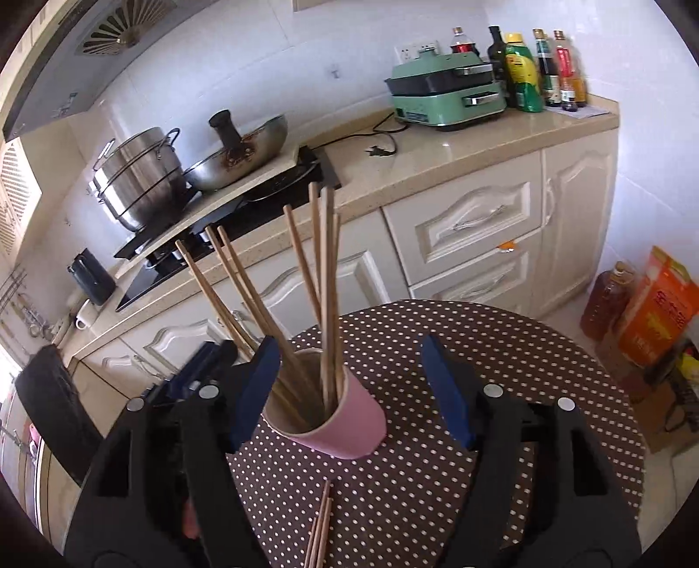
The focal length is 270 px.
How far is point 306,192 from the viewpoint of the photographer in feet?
1.892

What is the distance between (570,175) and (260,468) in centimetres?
88.5

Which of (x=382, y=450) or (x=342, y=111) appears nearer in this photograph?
(x=382, y=450)

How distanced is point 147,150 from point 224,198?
31.6cm

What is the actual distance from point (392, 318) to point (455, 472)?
218 millimetres

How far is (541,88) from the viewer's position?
0.512 meters

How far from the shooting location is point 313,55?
2.341 feet

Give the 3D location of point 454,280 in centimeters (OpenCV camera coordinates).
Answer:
(25.9, 2.4, 63.9)

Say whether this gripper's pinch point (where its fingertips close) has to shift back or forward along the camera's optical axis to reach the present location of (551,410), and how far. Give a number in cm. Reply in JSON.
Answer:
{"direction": "back", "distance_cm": 7.0}

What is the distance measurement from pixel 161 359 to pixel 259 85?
3.170ft

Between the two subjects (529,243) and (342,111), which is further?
(342,111)

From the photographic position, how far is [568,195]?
53.6 cm

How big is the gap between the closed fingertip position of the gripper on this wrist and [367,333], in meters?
0.237

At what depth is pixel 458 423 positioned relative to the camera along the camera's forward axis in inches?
2.80

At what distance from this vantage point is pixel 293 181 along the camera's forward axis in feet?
2.122

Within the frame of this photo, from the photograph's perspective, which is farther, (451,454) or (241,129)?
(241,129)

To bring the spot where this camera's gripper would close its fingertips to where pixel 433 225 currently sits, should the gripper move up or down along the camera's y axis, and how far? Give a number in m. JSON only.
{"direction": "up", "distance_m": 0.131}

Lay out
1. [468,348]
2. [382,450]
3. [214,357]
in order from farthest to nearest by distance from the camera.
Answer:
[468,348]
[382,450]
[214,357]

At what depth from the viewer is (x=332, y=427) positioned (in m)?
0.177

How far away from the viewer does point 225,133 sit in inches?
15.43

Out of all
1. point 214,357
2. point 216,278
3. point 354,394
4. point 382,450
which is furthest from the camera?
point 216,278

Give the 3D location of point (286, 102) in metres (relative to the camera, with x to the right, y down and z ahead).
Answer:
(-0.226, -0.599, 0.809)

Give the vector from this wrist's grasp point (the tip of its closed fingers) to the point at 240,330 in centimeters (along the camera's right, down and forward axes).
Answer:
(-9.3, 1.3, 7.9)

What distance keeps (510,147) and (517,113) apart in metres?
0.259

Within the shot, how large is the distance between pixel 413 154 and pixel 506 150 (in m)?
0.199

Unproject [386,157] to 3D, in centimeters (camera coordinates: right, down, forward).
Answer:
(8.1, -25.3, 56.3)

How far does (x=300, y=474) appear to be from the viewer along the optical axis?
24.0cm
